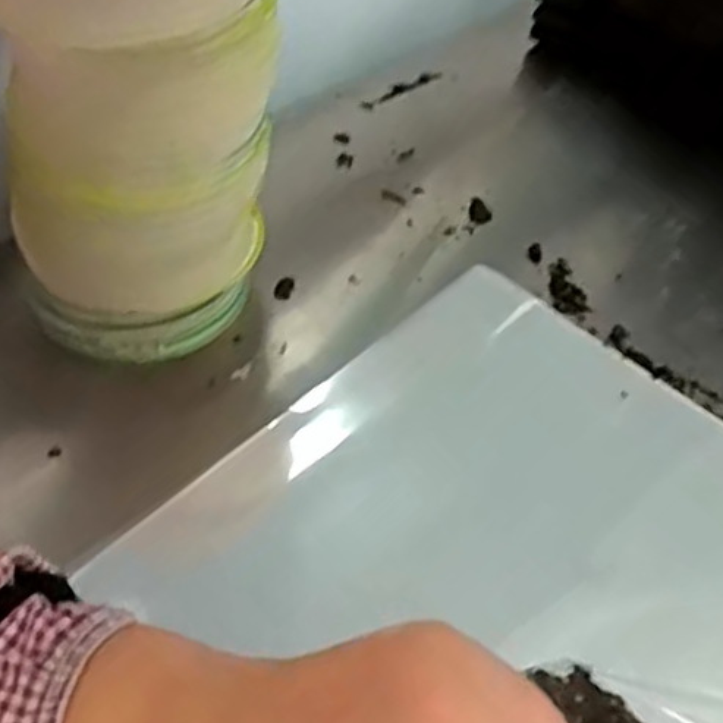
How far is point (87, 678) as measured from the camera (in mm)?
255

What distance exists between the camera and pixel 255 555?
21.63 inches

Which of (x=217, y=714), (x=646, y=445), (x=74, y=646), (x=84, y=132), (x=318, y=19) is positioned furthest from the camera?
(x=318, y=19)

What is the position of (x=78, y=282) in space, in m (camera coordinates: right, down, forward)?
(-0.160, -0.045, 0.502)

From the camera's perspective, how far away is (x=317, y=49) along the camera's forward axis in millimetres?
847

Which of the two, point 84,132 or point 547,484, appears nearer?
point 84,132

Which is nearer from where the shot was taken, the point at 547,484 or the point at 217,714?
the point at 217,714

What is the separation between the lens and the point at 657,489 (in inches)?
21.35

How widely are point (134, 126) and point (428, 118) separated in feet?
1.287

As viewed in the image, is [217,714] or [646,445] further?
[646,445]

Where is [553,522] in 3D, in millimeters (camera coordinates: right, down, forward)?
(110, 92, 553)

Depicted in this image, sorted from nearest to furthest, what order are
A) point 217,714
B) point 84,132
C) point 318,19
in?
1. point 217,714
2. point 84,132
3. point 318,19

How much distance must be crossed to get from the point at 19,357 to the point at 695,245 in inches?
19.30

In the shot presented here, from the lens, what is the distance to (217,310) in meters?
0.560

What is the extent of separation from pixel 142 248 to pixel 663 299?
34.0cm

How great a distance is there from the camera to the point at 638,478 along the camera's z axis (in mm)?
545

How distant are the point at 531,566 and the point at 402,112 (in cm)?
39.3

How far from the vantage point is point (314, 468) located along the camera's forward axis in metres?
0.553

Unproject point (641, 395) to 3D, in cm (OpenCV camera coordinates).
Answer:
(16.1, 1.8, 55.1)

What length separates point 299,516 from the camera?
552mm

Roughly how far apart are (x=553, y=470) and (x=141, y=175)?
0.954 ft

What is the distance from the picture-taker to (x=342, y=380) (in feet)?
1.901

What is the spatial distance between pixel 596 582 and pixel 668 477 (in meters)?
0.072
